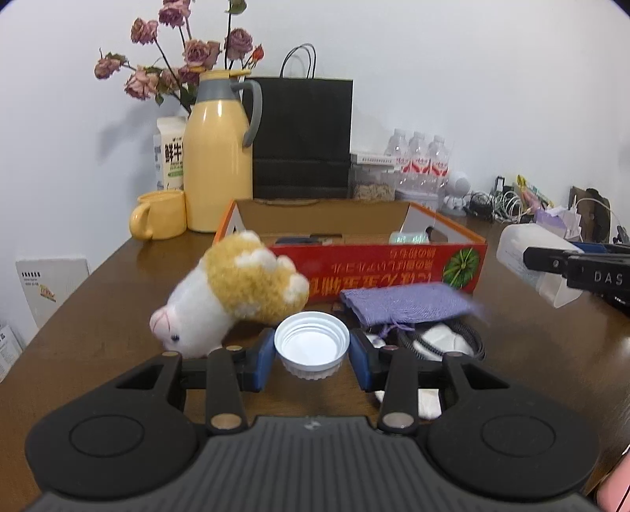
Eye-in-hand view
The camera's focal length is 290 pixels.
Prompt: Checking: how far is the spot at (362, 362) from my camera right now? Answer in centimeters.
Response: 11.1 centimeters

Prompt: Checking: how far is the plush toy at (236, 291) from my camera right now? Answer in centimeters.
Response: 20.4 centimeters

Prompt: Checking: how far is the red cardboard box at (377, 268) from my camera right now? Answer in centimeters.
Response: 31.1 centimeters

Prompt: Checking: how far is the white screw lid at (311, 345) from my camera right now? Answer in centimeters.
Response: 14.6 centimeters

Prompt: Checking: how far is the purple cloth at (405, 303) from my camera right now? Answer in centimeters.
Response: 25.4 centimeters

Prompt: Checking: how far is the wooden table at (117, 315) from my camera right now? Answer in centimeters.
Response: 27.4 centimeters

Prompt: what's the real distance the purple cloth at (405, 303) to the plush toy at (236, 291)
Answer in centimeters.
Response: 14.8 centimeters

